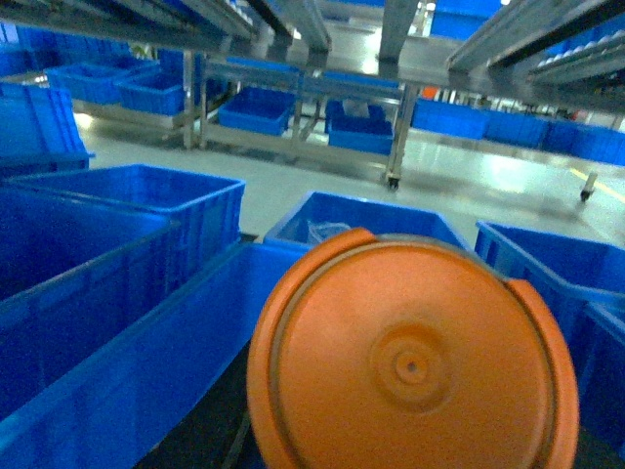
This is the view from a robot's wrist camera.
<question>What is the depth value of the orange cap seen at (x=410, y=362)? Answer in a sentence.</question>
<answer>The camera is 7.4 cm from the orange cap seen at (x=410, y=362).</answer>
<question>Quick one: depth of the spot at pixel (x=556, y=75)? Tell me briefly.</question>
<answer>About 69.7 cm.</answer>
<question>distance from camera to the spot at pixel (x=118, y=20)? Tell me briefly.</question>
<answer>Around 84.0 cm.</answer>
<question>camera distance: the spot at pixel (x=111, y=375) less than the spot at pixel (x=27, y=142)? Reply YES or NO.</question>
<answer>YES</answer>
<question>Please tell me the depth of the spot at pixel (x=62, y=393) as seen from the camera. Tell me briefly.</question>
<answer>Around 24.2 cm.</answer>
